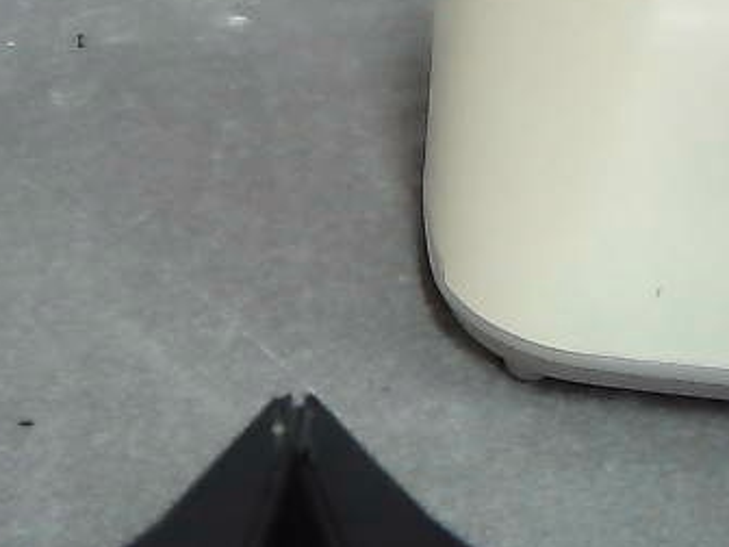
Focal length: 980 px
**Question:** Depth estimate for the spot at pixel (625, 100), please. Roughly is fine. Write numbers in words.
**Answer:** Twenty-one centimetres.

**Question:** Quick one: the spot at pixel (124, 478) or the spot at pixel (53, 27), which is farther out from the camera?
**Answer:** The spot at pixel (53, 27).

**Question:** Of the two, the spot at pixel (66, 424) and the spot at pixel (146, 270), which one is farther back?
**Answer:** The spot at pixel (146, 270).

**Question:** Give the range difference of the spot at pixel (37, 309) relative to the spot at pixel (92, 504). Roughly is fine. Write numbers in words.
**Answer:** Six centimetres.

